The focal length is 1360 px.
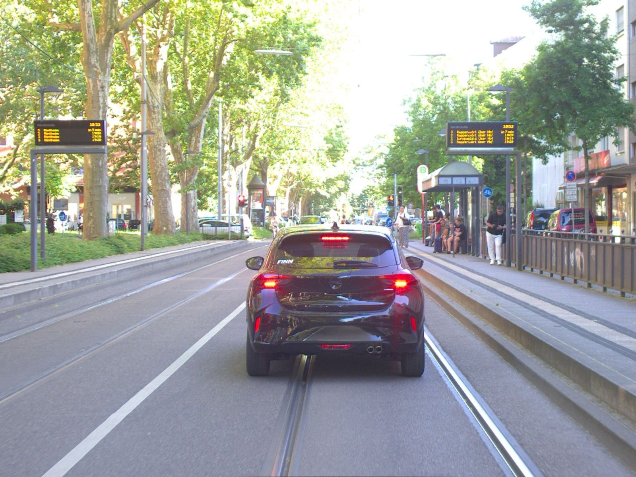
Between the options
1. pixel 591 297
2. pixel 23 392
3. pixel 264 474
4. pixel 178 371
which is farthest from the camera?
pixel 591 297

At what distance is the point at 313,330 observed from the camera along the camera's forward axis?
1203cm

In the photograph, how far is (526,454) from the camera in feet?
29.4

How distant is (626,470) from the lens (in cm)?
812

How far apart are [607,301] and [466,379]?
7435 mm

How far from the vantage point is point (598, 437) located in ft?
30.4

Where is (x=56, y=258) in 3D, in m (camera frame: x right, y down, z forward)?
(-6.58, 0.50, 34.32)

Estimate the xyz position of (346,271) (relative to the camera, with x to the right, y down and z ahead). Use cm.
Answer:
(25, 29, 1224)

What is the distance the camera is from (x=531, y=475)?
8.00 meters

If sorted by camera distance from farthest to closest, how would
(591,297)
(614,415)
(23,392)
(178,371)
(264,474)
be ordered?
(591,297) → (178,371) → (23,392) → (614,415) → (264,474)

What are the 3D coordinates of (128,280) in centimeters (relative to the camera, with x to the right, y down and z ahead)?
(-422, 92, 3049)

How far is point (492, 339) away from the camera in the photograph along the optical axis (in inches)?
647

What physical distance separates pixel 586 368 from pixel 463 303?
10554mm

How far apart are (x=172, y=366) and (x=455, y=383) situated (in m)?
3.01

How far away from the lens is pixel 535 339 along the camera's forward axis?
564 inches

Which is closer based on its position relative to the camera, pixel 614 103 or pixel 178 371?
pixel 178 371

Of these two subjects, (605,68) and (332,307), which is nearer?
(332,307)

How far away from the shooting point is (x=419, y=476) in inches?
315

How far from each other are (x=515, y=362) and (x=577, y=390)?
3184 millimetres

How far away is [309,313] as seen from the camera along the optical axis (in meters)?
12.2

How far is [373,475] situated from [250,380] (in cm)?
450

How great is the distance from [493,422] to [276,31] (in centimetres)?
6139

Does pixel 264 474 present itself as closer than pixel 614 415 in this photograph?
Yes
